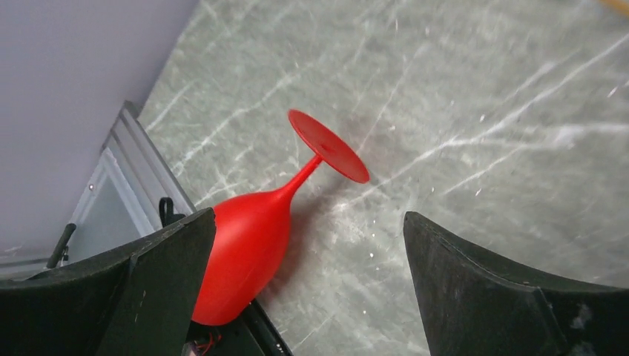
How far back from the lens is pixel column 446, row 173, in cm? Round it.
23
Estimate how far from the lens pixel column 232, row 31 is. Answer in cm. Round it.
35
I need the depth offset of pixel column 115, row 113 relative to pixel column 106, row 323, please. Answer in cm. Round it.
38
